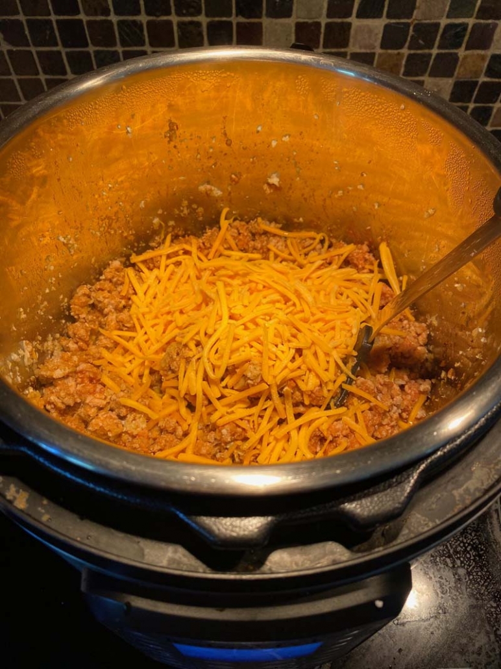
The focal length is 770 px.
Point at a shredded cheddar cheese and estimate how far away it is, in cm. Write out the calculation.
Position in the image: (248, 342)
Opposite edges: (98, 361), (403, 332)
Size in the image = sqrt((403 - 98)^2 + (361 - 332)^2) = 306 px
Real size ≈ 15.7 cm
Distance from the camera = focal length * real size / size in the image = 770 * 15.7 / 306 = 39.5 cm
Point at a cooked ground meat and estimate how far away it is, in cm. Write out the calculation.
Position in the image: (177, 356)
Opposite edges: (37, 370), (427, 363)
Size in the image = sqrt((427 - 37)^2 + (370 - 363)^2) = 390 px
Real size ≈ 19.8 cm
Distance from the camera = focal length * real size / size in the image = 770 * 19.8 / 390 = 39.1 cm
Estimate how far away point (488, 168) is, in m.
0.36
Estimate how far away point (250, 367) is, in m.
0.38
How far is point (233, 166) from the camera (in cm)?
44.7
